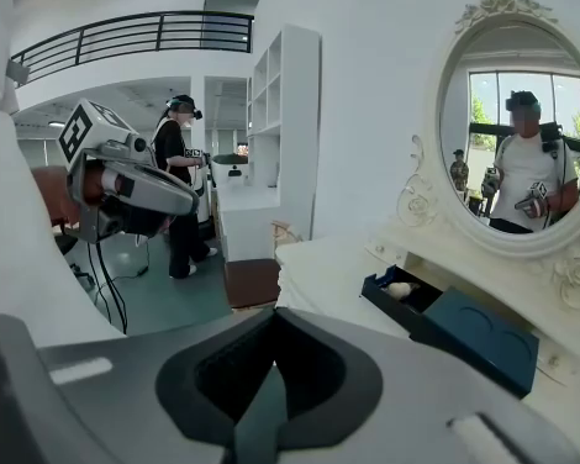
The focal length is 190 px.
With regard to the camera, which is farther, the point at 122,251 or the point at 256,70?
the point at 122,251

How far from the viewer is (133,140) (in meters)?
0.170

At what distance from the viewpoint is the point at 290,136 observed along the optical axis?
1039 mm

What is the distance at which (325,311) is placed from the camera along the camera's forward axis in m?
0.419

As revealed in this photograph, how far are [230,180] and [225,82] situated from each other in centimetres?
190.2

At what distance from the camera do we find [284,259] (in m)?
0.619

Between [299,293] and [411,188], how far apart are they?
51.3cm

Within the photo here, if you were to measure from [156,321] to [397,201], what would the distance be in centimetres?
162.9

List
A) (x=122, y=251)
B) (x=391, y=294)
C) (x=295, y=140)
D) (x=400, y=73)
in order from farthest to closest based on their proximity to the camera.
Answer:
(x=122, y=251), (x=295, y=140), (x=400, y=73), (x=391, y=294)

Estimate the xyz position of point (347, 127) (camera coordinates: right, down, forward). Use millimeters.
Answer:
(298, -526, 855)

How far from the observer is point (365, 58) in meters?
0.617

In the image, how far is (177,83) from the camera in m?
2.265

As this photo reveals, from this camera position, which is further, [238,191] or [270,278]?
[238,191]

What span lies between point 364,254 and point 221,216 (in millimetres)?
867

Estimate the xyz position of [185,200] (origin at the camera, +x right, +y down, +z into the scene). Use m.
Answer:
(-0.103, -0.031, 0.167)

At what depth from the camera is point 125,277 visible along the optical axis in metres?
1.449

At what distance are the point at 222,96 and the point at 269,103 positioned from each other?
3041mm

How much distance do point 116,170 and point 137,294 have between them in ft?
5.660

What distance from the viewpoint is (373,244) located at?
2.088 ft

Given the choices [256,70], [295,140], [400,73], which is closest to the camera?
[400,73]

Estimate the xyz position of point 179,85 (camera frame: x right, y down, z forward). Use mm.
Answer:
(-1905, -2555, 2400)

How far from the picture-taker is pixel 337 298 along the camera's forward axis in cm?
45.7

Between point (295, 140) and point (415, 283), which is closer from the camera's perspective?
point (415, 283)
